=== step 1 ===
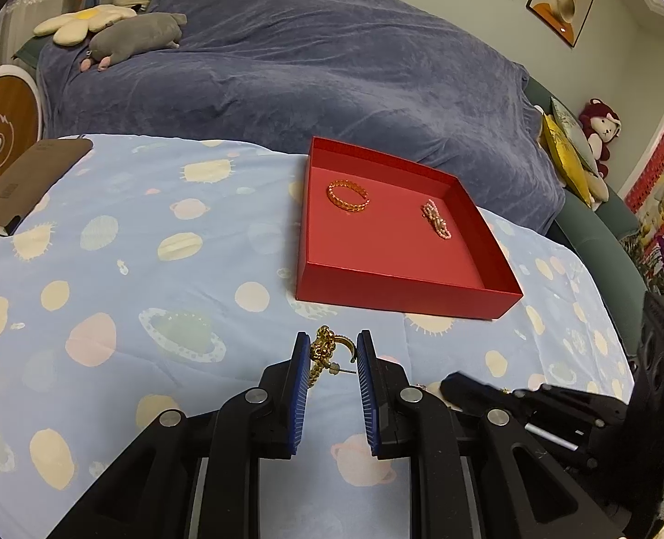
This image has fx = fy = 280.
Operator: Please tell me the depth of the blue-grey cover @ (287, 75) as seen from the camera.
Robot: It's roughly 736 millimetres from the lens.
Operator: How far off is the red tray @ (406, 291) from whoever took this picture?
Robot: Somewhere near 242 millimetres.
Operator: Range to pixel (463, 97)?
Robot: The depth is 1033 millimetres.
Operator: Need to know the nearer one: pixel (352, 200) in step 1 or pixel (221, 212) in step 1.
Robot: Pixel (221, 212) in step 1 is nearer.
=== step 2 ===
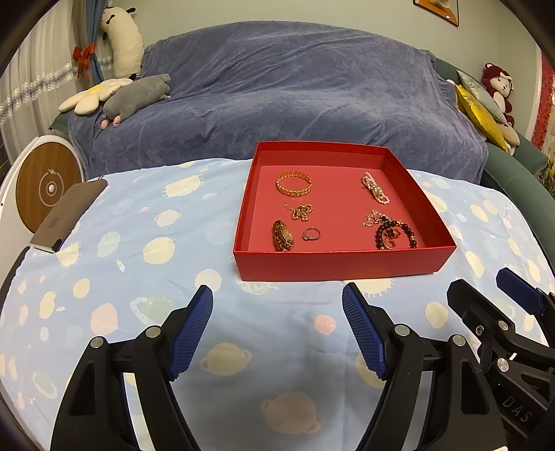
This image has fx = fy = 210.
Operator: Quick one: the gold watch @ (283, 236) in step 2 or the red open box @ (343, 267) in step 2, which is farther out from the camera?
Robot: the gold watch
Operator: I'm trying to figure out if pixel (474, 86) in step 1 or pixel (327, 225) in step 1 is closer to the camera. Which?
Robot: Pixel (327, 225) in step 1 is nearer.
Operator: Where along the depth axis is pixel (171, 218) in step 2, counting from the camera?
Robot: That's 284 millimetres.
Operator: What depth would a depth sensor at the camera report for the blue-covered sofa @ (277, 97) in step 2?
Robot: Somewhere near 778 millimetres.
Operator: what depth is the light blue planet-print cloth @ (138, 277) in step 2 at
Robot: Around 213 millimetres.
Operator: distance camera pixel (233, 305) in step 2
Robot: Somewhere near 199 millimetres.
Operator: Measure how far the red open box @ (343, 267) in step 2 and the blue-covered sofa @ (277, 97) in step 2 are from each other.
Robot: Around 841 millimetres.
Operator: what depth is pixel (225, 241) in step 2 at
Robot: Roughly 255 millimetres from the viewpoint.
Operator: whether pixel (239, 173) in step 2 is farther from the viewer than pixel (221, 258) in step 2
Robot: Yes
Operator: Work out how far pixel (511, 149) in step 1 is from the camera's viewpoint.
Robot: It's roughly 974 millimetres from the lens.
